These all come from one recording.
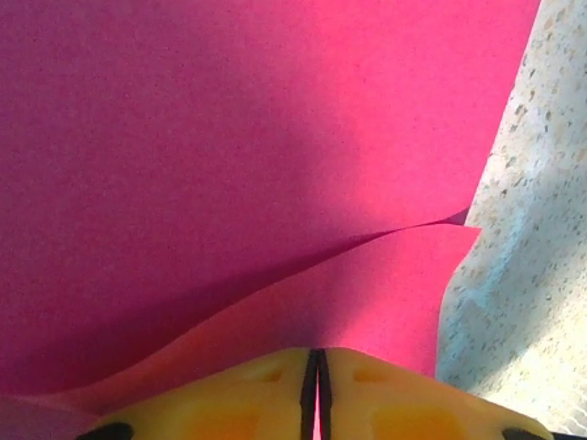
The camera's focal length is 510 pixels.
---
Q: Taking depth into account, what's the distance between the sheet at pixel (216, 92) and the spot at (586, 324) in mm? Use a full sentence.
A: The distance separating the sheet at pixel (216, 92) and the spot at (586, 324) is roughly 245 mm.
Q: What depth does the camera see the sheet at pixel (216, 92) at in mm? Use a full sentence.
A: Along the camera's viewing axis, the sheet at pixel (216, 92) is 57 mm out.
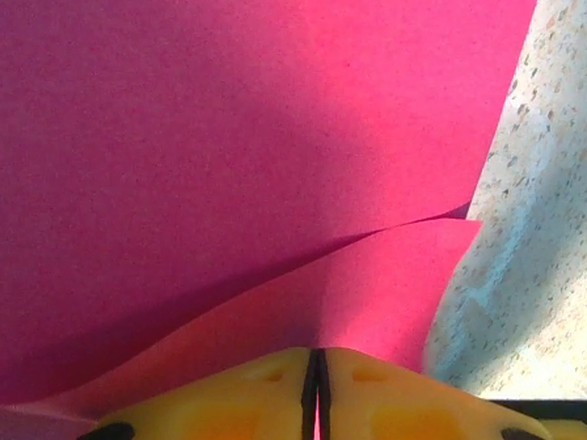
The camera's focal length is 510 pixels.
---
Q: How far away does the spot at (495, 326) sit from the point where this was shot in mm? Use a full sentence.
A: The spot at (495, 326) appears at a camera distance of 155 mm.
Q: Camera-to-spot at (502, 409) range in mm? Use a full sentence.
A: By my estimate, the spot at (502, 409) is 68 mm from the camera.
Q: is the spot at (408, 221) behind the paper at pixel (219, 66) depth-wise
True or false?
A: true
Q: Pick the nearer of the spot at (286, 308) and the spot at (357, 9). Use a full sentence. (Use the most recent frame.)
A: Between the spot at (286, 308) and the spot at (357, 9), the one that comes first in depth is the spot at (357, 9).
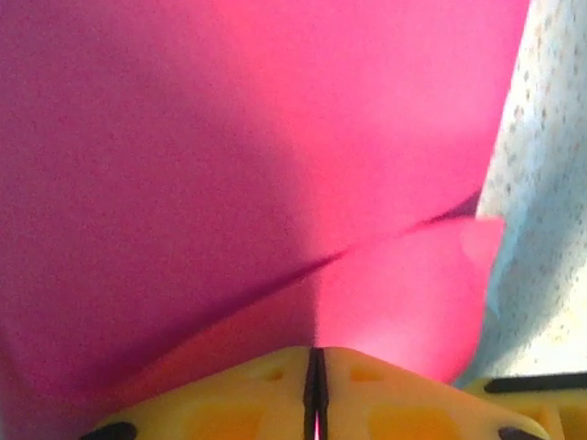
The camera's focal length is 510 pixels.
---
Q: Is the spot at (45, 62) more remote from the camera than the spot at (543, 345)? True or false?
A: false
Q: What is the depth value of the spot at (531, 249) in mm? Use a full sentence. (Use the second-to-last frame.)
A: Measured from the camera, the spot at (531, 249) is 146 mm away.
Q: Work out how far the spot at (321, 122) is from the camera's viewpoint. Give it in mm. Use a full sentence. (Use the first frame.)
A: The camera depth at the spot at (321, 122) is 70 mm.
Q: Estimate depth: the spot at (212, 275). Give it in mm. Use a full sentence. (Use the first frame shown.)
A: The spot at (212, 275) sits 71 mm from the camera.
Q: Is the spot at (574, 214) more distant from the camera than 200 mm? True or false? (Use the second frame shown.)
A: false
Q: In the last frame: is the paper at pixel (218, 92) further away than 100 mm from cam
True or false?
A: false
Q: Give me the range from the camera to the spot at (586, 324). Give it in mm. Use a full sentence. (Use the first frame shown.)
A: The spot at (586, 324) lies at roughly 241 mm from the camera.
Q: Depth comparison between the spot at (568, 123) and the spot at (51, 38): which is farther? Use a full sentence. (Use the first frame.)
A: Of the spot at (568, 123) and the spot at (51, 38), the one sitting further away is the spot at (568, 123).
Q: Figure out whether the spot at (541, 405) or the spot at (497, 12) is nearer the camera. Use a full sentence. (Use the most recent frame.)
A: For the spot at (497, 12) versus the spot at (541, 405), closer to the camera is the spot at (497, 12).
